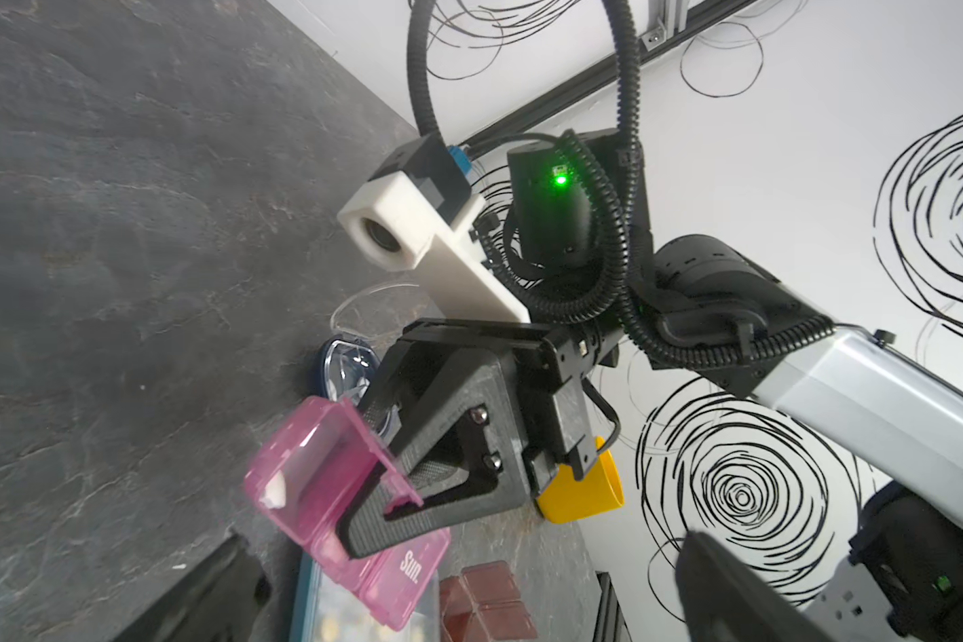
Which way is the pink box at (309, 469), left or right of the gripper jaws? Reply in plain English.
Answer: For the pink box, it's left.
